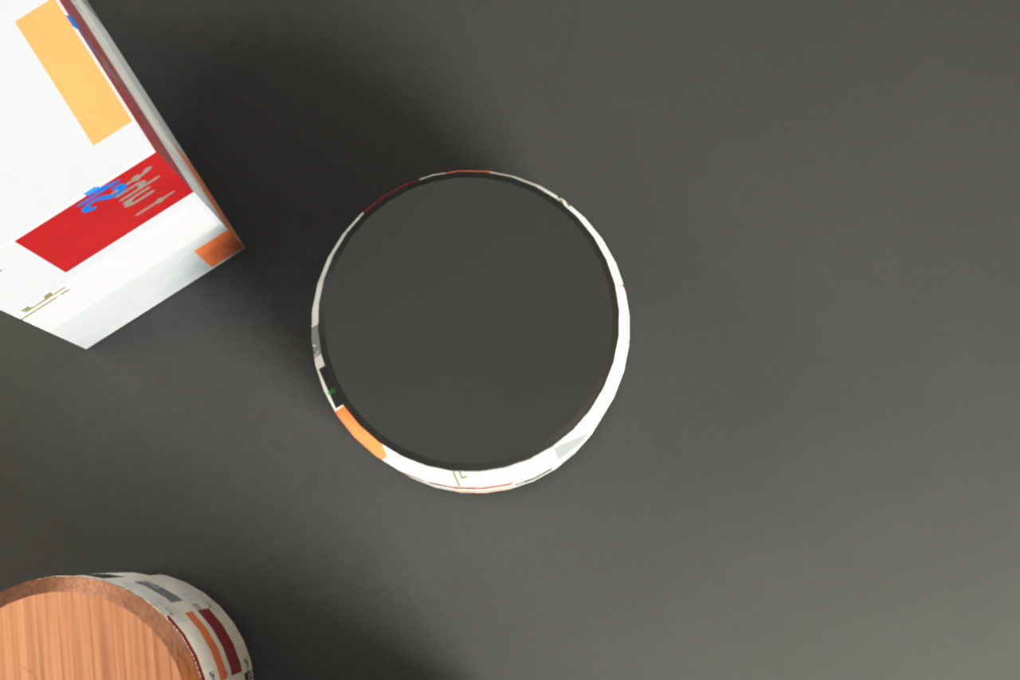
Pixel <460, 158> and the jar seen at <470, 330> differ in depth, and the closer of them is the jar seen at <470, 330>.
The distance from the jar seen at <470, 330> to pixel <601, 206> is 4.5 inches.
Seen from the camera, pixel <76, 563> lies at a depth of 26.1 inches.
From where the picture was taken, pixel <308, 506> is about 26.2 inches away.
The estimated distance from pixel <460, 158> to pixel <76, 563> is 6.9 inches.
